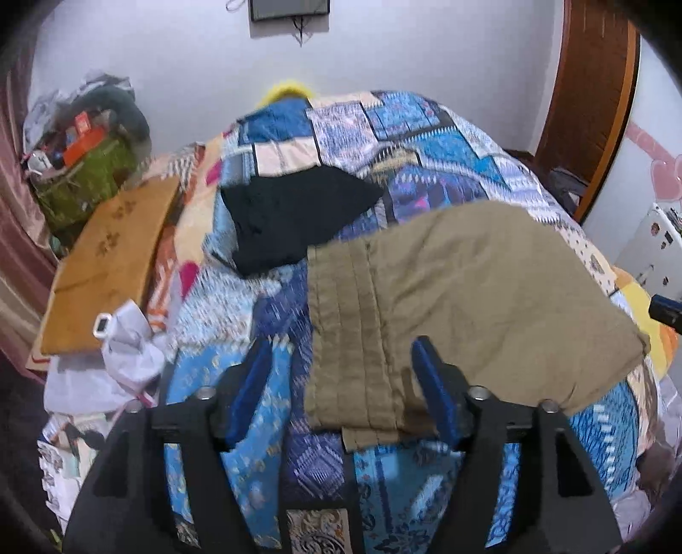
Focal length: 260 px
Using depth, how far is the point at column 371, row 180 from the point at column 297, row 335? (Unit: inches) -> 13.3
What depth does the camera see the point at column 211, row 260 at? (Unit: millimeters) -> 328
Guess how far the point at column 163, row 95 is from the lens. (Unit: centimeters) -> 93.0
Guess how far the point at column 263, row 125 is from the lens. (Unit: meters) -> 0.599
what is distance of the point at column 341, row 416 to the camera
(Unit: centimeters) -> 13.0
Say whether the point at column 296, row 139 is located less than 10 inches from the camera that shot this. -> no
